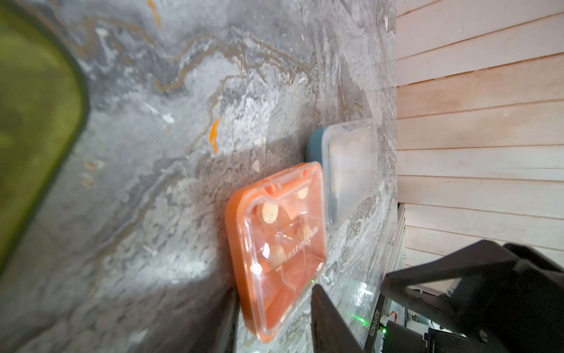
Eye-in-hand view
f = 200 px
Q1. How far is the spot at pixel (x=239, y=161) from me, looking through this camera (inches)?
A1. Its depth is about 3.7 inches.

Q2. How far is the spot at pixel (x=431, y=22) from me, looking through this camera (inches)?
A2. Its depth is about 15.0 inches.

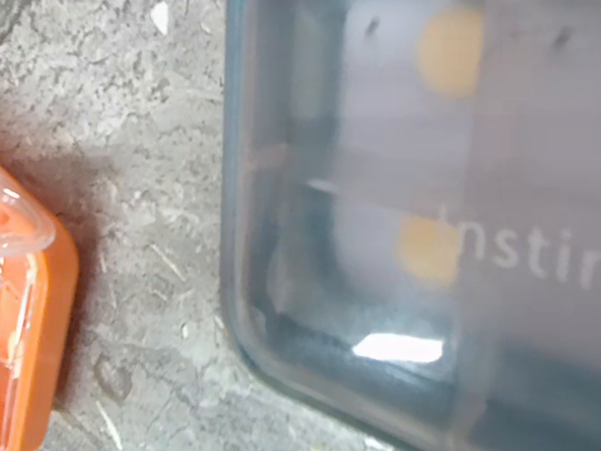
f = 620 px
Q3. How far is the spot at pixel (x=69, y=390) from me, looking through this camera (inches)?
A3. Its depth is about 6.9 inches.

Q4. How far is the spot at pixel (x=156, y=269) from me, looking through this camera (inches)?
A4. Its depth is about 5.7 inches.

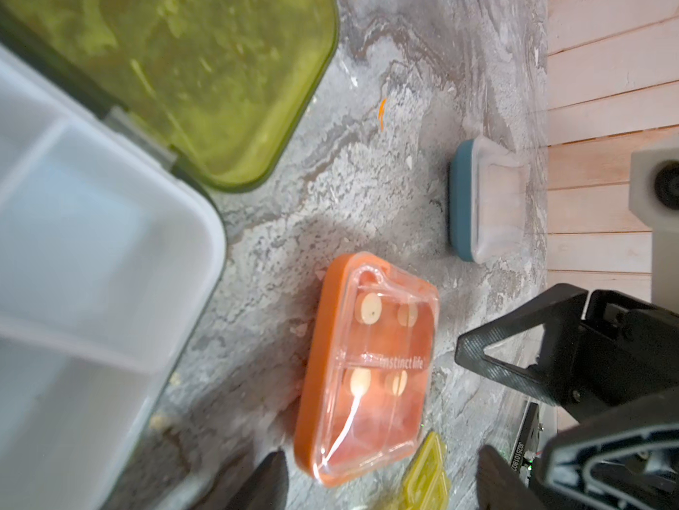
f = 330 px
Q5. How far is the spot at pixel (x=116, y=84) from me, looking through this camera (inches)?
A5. Its depth is about 2.9 inches.

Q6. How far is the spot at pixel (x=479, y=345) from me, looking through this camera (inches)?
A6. Its depth is about 6.3 inches.

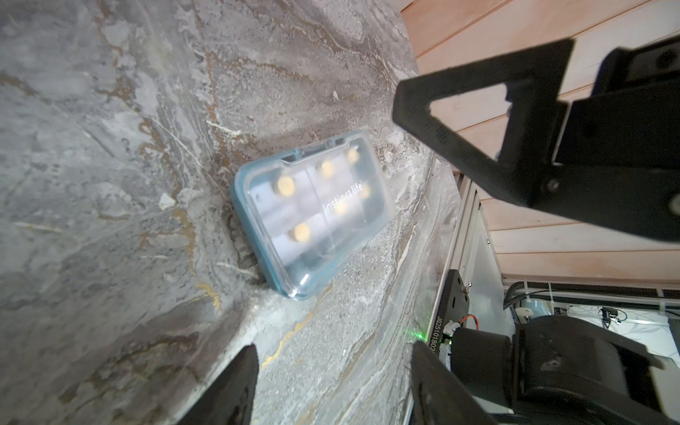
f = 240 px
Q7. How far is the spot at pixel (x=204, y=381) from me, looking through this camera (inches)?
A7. Its depth is about 4.1 inches.

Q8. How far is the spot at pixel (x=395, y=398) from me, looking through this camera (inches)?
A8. Its depth is about 8.2 inches.

